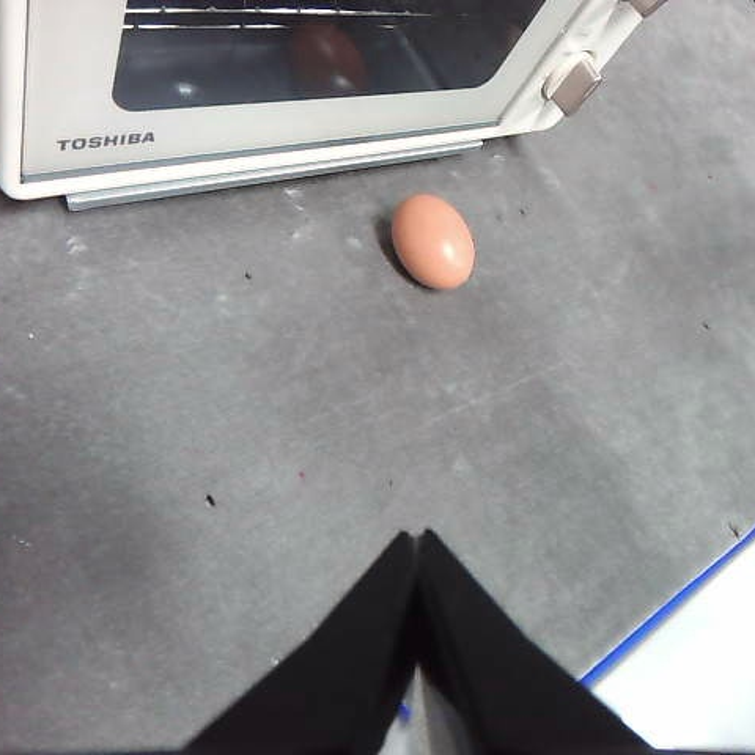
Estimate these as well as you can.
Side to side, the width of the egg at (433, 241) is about 0.048 m.
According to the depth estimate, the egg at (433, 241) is 0.403 m from the camera.
